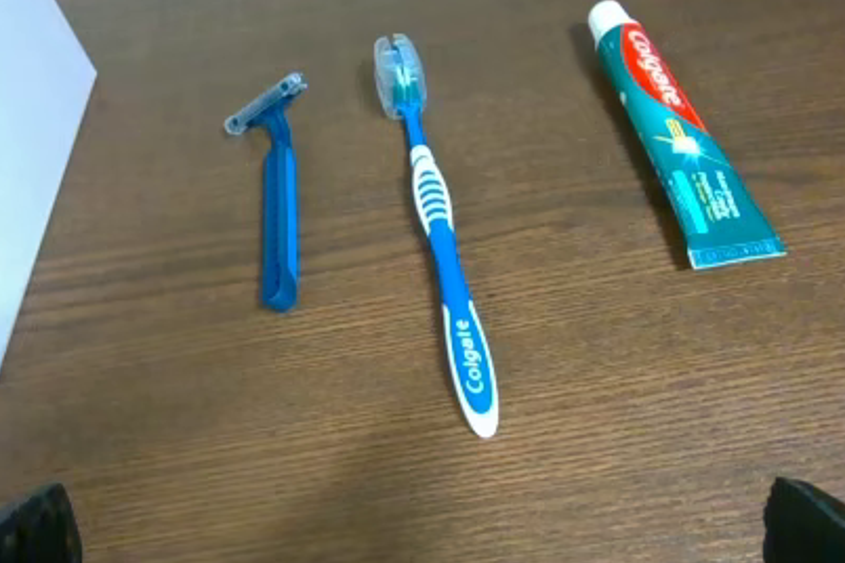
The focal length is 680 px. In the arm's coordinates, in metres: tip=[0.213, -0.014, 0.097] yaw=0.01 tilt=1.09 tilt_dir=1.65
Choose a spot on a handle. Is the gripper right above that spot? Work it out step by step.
Handle: pixel (463, 330)
Where the gripper would land: below the picture
Gap right in the picture ≈ 0.007 m
Gap up in the picture ≈ 0.097 m
Picture right, in the arm's axes = (cos(yaw), sin(yaw)) = (cos(0.01), sin(0.01)) = (1.000, 0.010)
Picture up, in the arm's axes = (-sin(yaw), cos(yaw)) = (-0.010, 1.000)
Move = gap right × picture right + gap up × picture up = 0.007 × (1.000, 0.010) + 0.097 × (-0.010, 1.000) = (0.006, 0.097) m
Goal = tip + move = (0.213, -0.014) + (0.006, 0.097) = (0.219, 0.083) m
Length of the move = √(0.006² + 0.097²) = 0.097 m
Lined up (within 0.02 m)? 0.097 ≥ 0.02, so no
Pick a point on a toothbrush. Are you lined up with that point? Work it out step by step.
Toothbrush: pixel (402, 93)
Where the gripper would land: below the picture
Gap right in the picture ≈ -0.015 m
Gap up in the picture ≈ 0.219 m
Picture right, in the arm's axes = (cos(yaw), sin(yaw)) = (cos(0.01), sin(0.01)) = (1.000, 0.010)
Picture up, in the arm's axes = (-sin(yaw), cos(yaw)) = (-0.010, 1.000)
Move = gap right × picture right + gap up × picture up = -0.015 × (1.000, 0.010) + 0.219 × (-0.010, 1.000) = (-0.017, 0.219) m
Goal = tip + move = (0.213, -0.014) + (-0.017, 0.219) = (0.196, 0.205) m
Length of the move = √((-0.017)² + 0.219²) = 0.220 m
Lined up (within 0.02 m)? 0.220 ≥ 0.02, so no
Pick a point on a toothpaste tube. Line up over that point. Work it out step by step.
Toothpaste tube: pixel (726, 225)
Where the gripper would land: below the picture
Gap right in the picture ≈ 0.102 m
Gap up in the picture ≈ 0.133 m
Picture right, in the arm's axes = (cos(yaw), sin(yaw)) = (cos(0.01), sin(0.01)) = (1.000, 0.010)
Picture up, in the arm's axes = (-sin(yaw), cos(yaw)) = (-0.010, 1.000)
Move = gap right × picture right + gap up × picture up = 0.102 × (1.000, 0.010) + 0.133 × (-0.010, 1.000) = (0.101, 0.134) m
Goal = tip + move = (0.213, -0.014) + (0.101, 0.134) = (0.314, 0.120) m
Length of the move = √(0.101² + 0.134²) = 0.168 m
Already lined up (within 0.02 m)? 0.168 ≥ 0.02, so no
